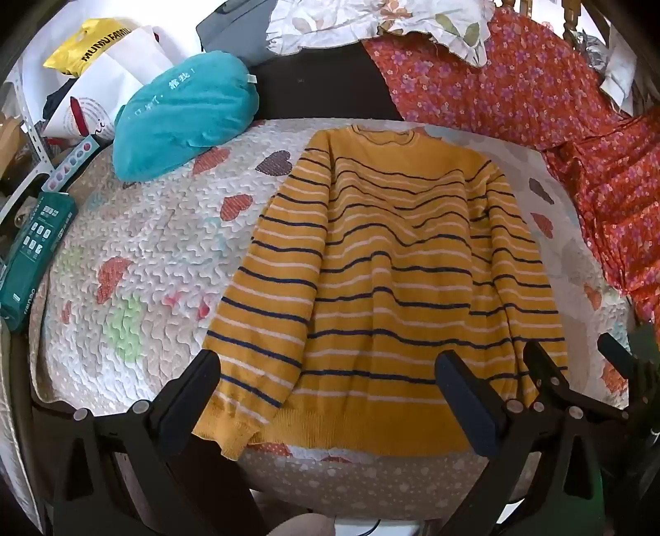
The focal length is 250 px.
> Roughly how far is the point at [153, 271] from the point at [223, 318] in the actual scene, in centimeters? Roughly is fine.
17 cm
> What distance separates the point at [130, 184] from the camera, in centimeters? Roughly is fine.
44 cm
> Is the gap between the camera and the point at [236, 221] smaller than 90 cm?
yep
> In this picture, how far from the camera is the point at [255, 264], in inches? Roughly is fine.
11 in
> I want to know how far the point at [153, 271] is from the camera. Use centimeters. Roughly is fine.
32 cm
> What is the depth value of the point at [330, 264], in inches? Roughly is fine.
12 in
